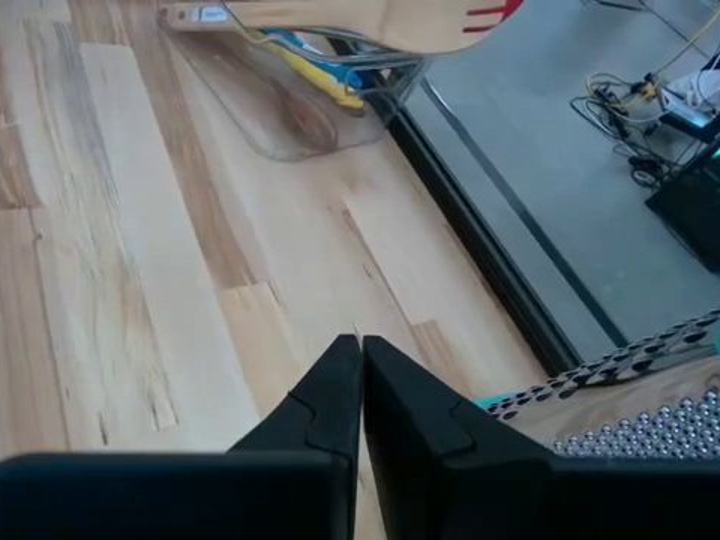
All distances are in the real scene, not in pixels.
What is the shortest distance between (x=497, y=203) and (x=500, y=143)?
1.530 feet

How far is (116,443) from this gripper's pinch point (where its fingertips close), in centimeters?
19.4

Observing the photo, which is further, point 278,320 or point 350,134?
point 350,134

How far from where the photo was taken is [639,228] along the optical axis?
242.1cm

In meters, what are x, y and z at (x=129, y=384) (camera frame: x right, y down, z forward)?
(-0.127, 0.063, 0.259)

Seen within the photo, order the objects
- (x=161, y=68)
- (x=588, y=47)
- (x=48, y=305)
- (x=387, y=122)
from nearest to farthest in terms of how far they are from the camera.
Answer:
1. (x=48, y=305)
2. (x=161, y=68)
3. (x=387, y=122)
4. (x=588, y=47)

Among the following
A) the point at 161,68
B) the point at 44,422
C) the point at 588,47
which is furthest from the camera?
the point at 588,47

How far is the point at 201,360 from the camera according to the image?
28.4 cm

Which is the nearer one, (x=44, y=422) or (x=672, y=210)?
(x=44, y=422)

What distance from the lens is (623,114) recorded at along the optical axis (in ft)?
10.297

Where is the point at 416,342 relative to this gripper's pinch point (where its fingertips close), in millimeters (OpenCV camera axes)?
(39, 33, 247)

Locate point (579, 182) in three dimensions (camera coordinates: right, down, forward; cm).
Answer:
(106.2, -42.7, 247.7)

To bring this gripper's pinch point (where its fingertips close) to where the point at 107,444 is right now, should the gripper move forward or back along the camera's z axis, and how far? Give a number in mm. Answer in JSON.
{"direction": "forward", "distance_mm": 128}

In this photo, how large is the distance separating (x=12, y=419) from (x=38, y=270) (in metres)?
0.090

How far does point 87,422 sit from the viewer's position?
24.0cm

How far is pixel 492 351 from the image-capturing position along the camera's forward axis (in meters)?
0.382

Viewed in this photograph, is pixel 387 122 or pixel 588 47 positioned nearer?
pixel 387 122

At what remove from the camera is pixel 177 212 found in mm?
340

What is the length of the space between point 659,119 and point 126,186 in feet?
11.501

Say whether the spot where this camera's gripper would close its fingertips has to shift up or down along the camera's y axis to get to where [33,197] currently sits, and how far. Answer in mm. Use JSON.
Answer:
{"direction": "up", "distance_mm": 67}

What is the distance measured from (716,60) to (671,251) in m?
1.629

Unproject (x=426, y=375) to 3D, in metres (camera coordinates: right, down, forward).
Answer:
(0.011, 0.018, 0.083)

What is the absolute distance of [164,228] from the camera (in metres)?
0.327

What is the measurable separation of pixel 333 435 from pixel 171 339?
248 mm

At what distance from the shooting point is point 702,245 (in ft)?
8.073

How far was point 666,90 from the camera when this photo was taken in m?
3.283

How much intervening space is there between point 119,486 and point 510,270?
0.412 m
